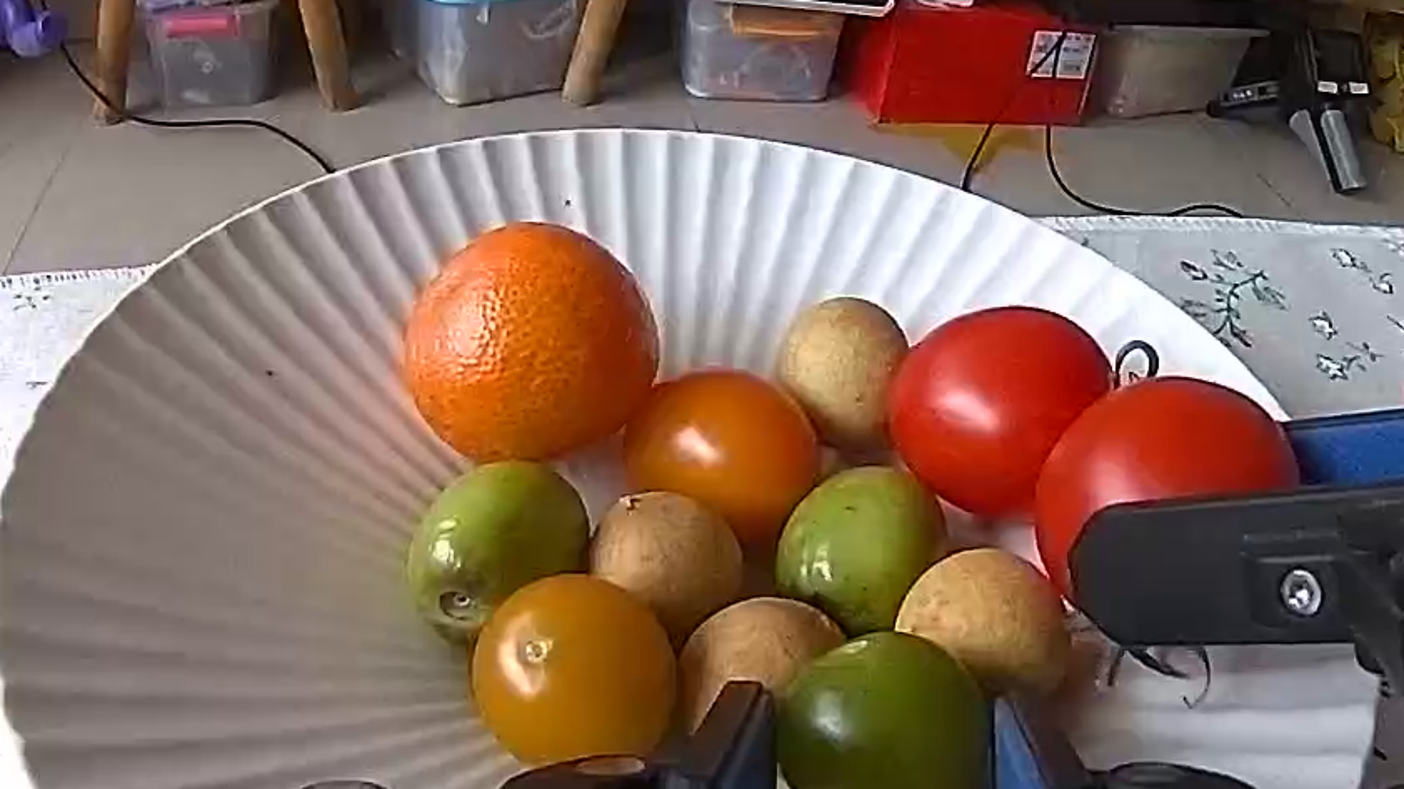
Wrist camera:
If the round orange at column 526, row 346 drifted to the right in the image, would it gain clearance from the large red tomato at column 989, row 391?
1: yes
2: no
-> 2
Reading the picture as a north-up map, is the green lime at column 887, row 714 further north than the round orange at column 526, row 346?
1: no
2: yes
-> 1
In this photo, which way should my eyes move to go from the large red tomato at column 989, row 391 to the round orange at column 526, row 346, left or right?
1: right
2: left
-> 2
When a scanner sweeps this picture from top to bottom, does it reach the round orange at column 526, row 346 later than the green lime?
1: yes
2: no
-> 2
